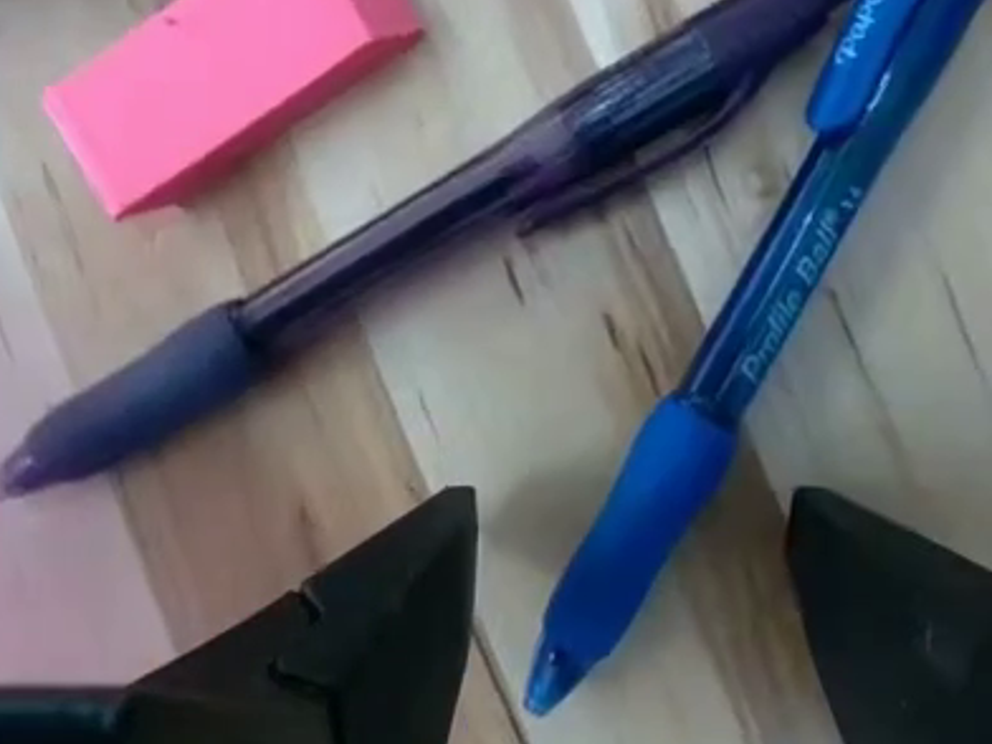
**Question:** Along the tool's pointing axis, how far past the tip is the pink eraser?
**Answer:** 2.1 cm

**Question:** distance from camera to the blue pen?
**Answer:** 10.0 cm

**Question:** sideways move needed to align with the blue pen?
**Answer:** 1.4 cm to the right

**Question:** In which direction and by how much should the end effector translate sideways to align with the pink eraser?
**Answer:** 5.7 cm to the left

